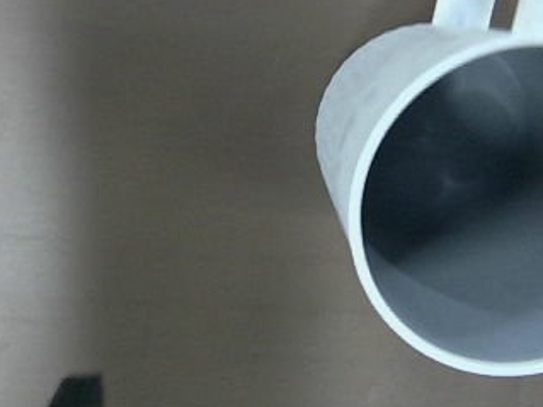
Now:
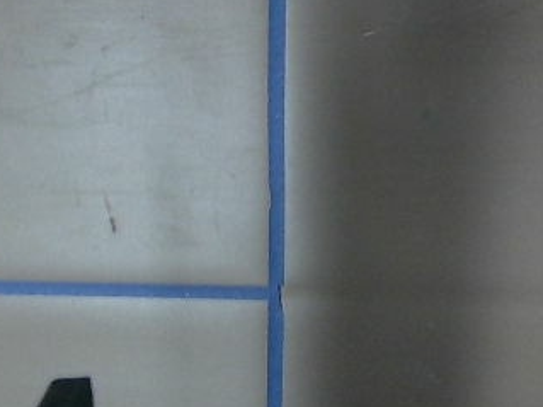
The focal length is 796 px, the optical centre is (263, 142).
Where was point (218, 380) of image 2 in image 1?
out of view
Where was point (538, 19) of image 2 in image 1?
out of view
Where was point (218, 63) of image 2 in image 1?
out of view
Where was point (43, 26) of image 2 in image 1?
out of view
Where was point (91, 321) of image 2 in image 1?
out of view
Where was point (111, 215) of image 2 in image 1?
out of view
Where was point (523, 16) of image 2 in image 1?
out of view
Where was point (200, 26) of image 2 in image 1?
out of view
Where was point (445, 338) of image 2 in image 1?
out of view
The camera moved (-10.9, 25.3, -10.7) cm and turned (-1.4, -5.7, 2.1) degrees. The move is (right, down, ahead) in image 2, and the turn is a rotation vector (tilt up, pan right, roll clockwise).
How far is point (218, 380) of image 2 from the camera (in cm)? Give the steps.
In image 1: out of view, so can't triangulate
Depth ≈ 50.8 cm
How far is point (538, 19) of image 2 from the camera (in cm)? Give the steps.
In image 1: out of view, so can't triangulate
Depth ≈ 43.9 cm
